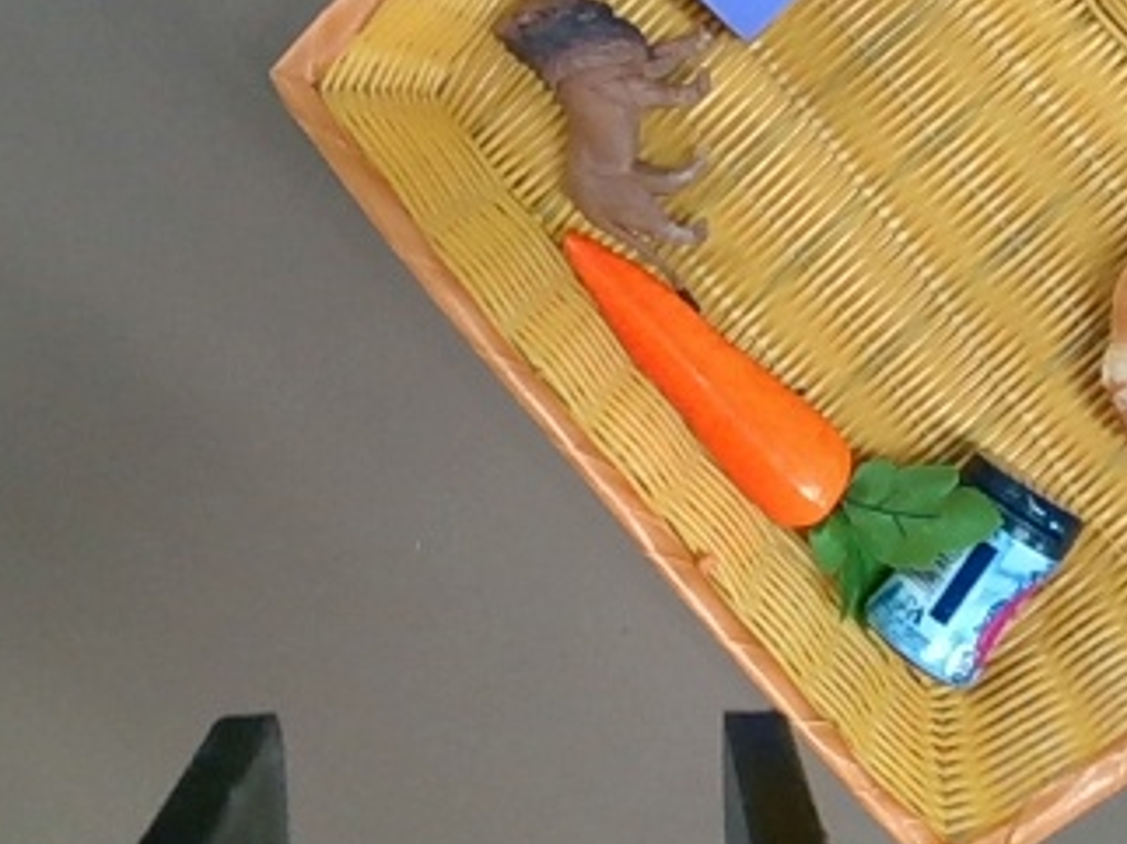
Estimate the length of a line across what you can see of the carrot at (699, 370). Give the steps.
True span ≈ 14.1 cm
Opposite edges: (567, 238), (834, 505)
Apparent span = √((834 − 567)² + (505 − 238)²) = 378 px
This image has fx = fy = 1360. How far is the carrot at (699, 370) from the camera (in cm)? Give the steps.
Distance = focal length × true span ÷ apparent span = 1360 × 14.1 ÷ 378 = 50.7 cm
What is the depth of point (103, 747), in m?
0.576
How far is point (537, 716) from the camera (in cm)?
55.8
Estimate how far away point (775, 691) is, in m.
0.487
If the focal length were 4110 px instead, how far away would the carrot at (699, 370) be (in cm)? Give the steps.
Distance = focal length × true span ÷ apparent span = 4110 × 14.1 ÷ 378 = 153.3 cm
